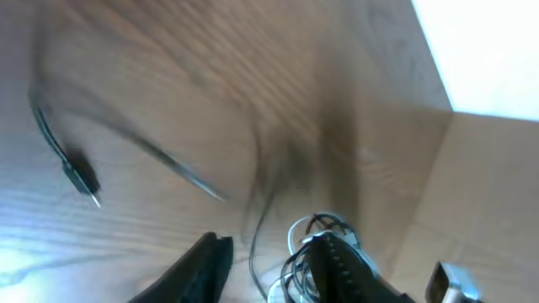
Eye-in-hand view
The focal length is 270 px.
Operator: Which way should I jog the tool to line it up with the plug located at (82, 176), left or right?
Robot: left
Operator: Is the plug located at (82, 176) beyond where the jaws end up after a 0.3 meters advance along their pointing direction?
Robot: Nope
